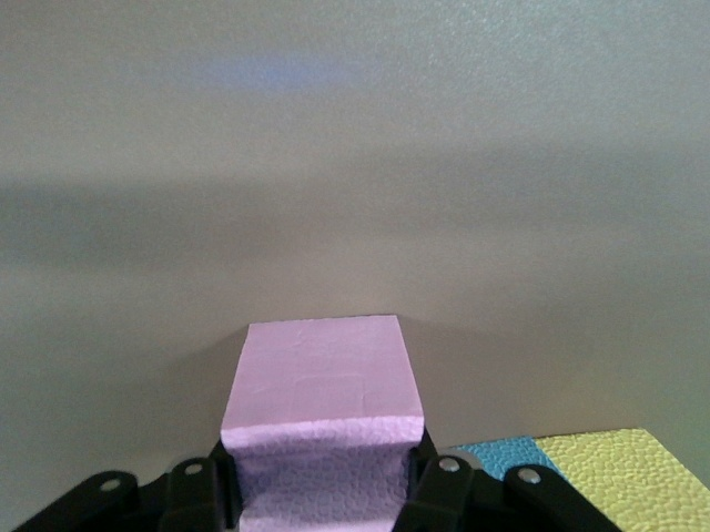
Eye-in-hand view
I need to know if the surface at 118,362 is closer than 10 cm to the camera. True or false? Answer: False
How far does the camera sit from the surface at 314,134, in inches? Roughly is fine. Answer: 6 in
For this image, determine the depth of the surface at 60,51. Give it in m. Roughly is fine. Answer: 0.13 m
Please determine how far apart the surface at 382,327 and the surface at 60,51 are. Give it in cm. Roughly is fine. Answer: 14 cm
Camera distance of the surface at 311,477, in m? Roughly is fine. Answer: 0.12 m
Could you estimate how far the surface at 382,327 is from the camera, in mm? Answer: 166 mm
